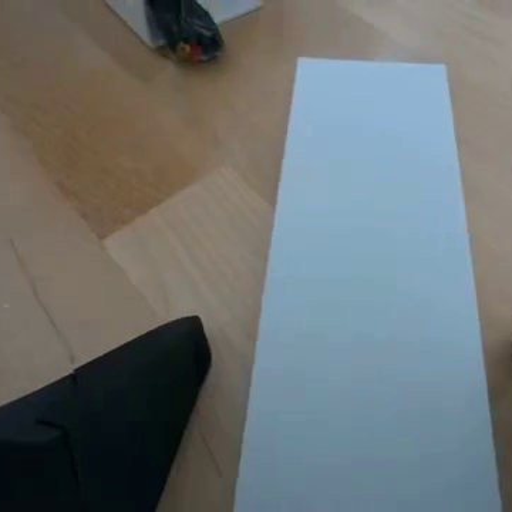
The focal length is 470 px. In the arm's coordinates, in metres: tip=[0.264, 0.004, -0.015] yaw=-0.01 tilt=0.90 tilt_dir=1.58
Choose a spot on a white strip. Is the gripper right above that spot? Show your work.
White strip: pixel (367, 440)
Spot straight below the gripper: (352, 335)
Error right in the picture ≈ 0.002 m
Error up in the picture ≈ -0.023 m
Picture right, in the arm's axes = (cos(yaw), sin(yaw)) = (cos(-0.01), sin(-0.01)) = (1.000, -0.010)
Picture up, in the arm's axes = (-sin(yaw), cos(yaw)) = (0.010, 1.000)
Move = error right * picture right + error up * picture up = 0.002 * (1.000, -0.010) + (-0.023) * (0.010, 1.000) = (0.002, -0.023) m
Goal = tip + move = (0.264, 0.004) + (0.002, -0.023) = (0.266, -0.019) m
Length of the move = sqrt(0.002^2 + (-0.023)^2) = 0.023 m
Lined up (within 0.02 m)? 0.023 >= 0.02, so no
